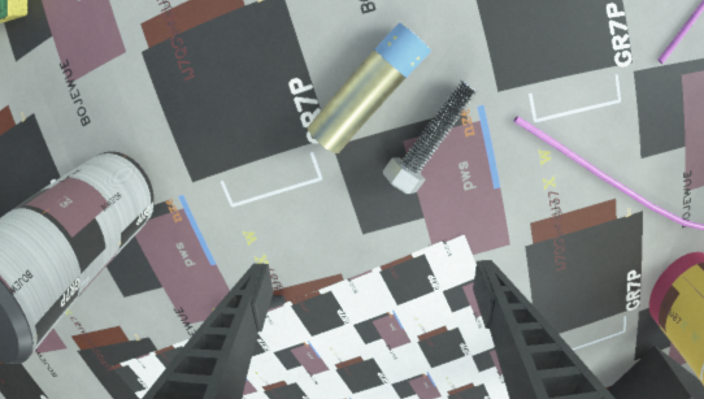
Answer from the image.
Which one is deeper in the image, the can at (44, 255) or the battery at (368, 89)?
The battery.
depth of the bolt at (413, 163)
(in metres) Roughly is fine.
Around 0.22 m.
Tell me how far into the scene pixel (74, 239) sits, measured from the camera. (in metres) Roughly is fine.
Around 0.17 m.
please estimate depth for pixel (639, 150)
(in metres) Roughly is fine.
Around 0.23 m.
